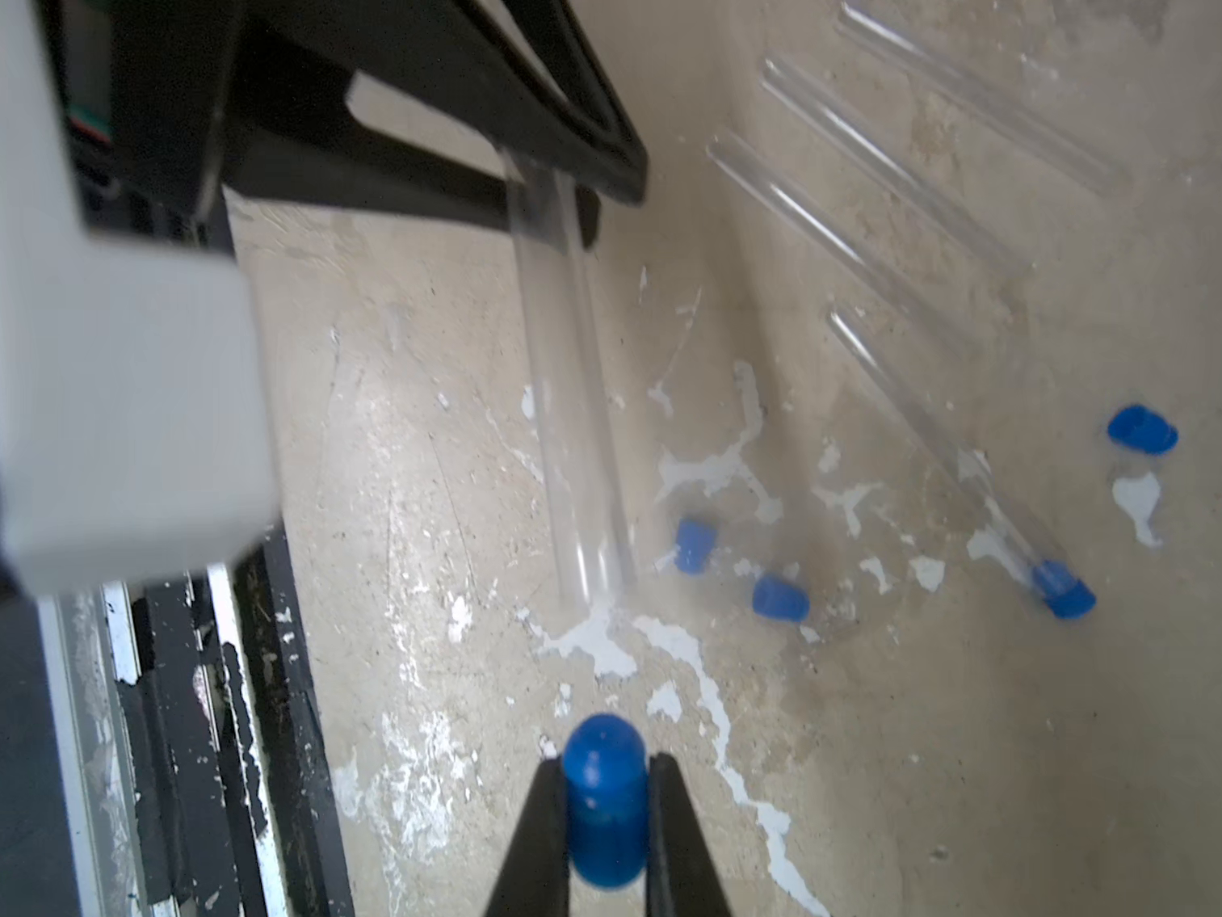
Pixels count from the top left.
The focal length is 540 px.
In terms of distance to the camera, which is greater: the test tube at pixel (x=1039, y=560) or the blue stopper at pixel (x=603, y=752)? the test tube
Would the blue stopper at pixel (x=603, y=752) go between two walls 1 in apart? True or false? true
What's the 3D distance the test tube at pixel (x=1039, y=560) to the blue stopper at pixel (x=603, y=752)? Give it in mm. 244 mm
